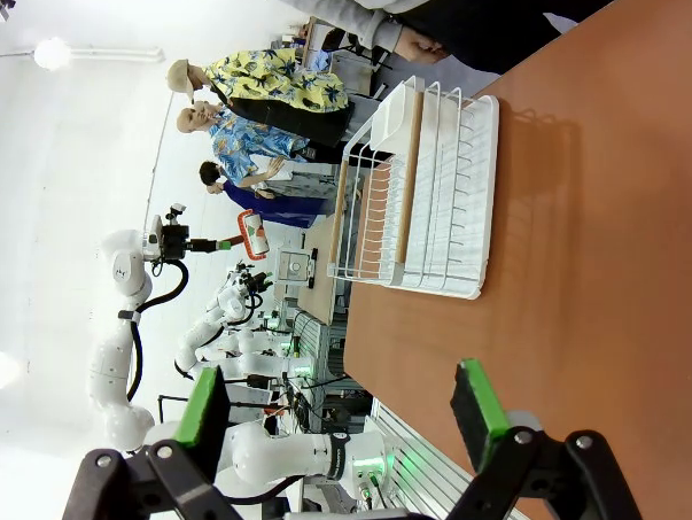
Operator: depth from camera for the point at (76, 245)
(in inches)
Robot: roughly 126.7 inches
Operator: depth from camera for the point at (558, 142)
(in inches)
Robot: roughly 18.2 inches
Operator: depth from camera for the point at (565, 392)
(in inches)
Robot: roughly 15.6 inches
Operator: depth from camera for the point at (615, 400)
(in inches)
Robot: roughly 12.7 inches
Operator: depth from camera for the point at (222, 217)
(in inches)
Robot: roughly 143.1 inches
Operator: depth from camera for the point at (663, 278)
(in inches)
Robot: roughly 11.6 inches
